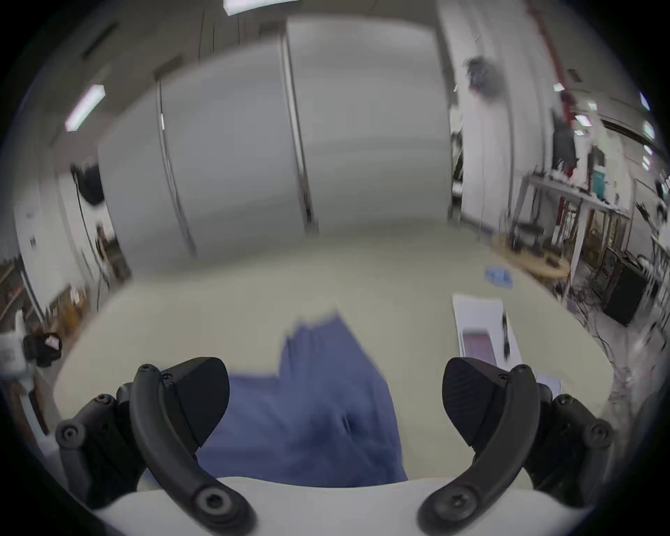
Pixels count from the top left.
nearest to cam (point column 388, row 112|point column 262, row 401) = Point column 262, row 401.
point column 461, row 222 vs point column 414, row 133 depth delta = 100.8 centimetres.
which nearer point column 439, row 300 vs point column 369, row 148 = Point column 439, row 300.
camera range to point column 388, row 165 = 128.6 centimetres.
